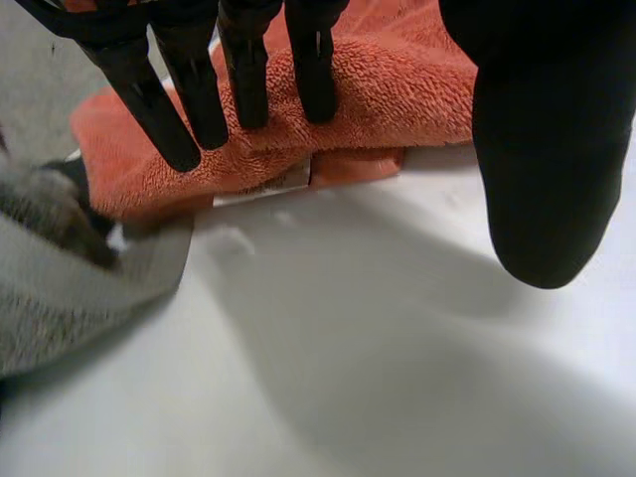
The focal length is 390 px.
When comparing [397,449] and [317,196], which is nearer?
[397,449]

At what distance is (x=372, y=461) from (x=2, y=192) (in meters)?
0.17

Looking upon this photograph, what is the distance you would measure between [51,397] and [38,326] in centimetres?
4.2

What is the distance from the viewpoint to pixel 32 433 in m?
0.17

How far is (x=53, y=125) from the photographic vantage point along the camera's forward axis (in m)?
0.49

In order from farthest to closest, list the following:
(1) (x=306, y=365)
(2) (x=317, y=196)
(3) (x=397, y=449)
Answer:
(2) (x=317, y=196) > (1) (x=306, y=365) > (3) (x=397, y=449)

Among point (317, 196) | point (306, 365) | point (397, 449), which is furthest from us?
point (317, 196)

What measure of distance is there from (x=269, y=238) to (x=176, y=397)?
0.08 meters

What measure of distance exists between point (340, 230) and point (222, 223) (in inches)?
3.10

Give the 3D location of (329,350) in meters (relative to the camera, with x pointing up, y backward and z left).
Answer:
(-0.038, -0.138, -0.004)

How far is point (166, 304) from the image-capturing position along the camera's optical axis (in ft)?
0.64

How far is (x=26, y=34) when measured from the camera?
1.466 ft

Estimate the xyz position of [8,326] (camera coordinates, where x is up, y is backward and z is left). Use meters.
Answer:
(-0.035, -0.161, 0.129)

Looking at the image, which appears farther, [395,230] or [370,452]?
[395,230]

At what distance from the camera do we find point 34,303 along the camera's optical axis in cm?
16.3

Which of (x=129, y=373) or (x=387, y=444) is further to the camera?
(x=129, y=373)

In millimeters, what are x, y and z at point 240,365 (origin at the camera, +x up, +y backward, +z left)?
(-48, -152, 30)

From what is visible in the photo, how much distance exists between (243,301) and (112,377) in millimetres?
71

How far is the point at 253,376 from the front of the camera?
146 mm

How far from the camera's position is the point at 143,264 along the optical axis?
224mm

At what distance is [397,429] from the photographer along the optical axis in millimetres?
112

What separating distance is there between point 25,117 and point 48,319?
17.09 inches

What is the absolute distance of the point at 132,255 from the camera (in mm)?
237
